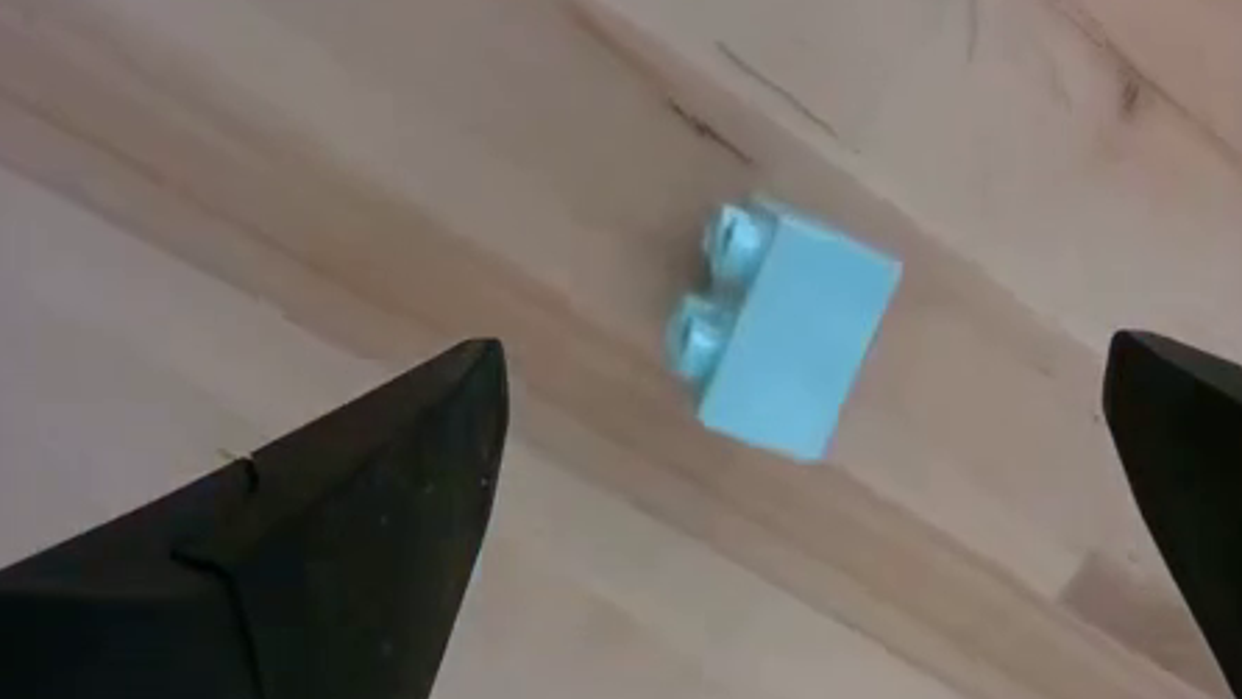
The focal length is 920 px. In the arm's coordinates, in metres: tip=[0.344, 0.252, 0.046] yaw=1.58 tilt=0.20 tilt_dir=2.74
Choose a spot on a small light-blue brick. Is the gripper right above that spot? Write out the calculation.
Small light-blue brick: at (792, 327)
Spot straight below the gripper: (810, 339)
Offset right in the picture ≈ -0.003 m
Offset up in the picture ≈ 0.001 m
Picture right, in the arm's axes = (cos(yaw), sin(yaw)) = (cos(1.58), sin(1.58)) = (-0.009, 1.000)
Picture up, in the arm's axes = (-sin(yaw), cos(yaw)) = (-1.000, -0.009)
Move = offset right · picture right + offset up · picture up = -0.003 · (-0.009, 1.000) + 0.001 · (-1.000, -0.009) = (-0.001, -0.003) m
Target = tip + move = (0.344, 0.252) + (-0.001, -0.003) = (0.343, 0.249) m
Distance to move = √((-0.001)² + (-0.003)²) = 0.003 m
Lined up (within 0.02 m)? 0.003 < 0.02, so yes
